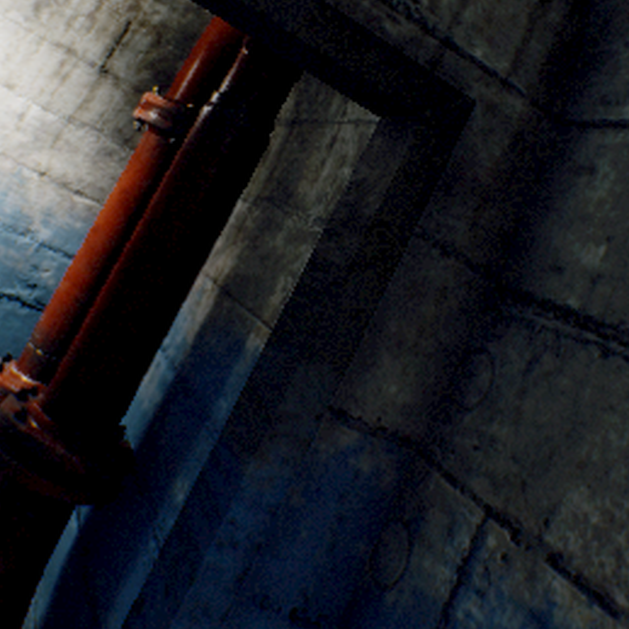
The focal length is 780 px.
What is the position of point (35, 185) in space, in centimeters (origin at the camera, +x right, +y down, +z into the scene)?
(-154, -73, 429)

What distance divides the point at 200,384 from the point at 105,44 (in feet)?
8.05

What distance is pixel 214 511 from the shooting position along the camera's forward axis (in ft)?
4.59

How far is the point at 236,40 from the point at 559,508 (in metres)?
3.01

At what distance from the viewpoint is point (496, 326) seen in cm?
143

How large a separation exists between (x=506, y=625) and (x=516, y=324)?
18.2 inches

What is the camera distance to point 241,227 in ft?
9.78

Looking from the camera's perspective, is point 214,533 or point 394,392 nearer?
point 214,533

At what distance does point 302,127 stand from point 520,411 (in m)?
1.78

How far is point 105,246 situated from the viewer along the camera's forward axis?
3.82 metres

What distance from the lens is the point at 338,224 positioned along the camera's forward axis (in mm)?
1444

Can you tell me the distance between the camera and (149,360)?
278cm

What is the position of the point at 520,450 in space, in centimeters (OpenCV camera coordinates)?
(32, 20, 127)

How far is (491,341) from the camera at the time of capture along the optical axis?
1.43 metres

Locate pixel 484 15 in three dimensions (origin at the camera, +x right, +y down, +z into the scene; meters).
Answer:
(0.32, -0.55, 1.35)

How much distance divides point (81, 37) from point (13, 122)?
1.94ft

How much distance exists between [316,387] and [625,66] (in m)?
0.79

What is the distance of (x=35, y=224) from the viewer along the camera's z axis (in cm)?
434

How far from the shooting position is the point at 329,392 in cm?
138
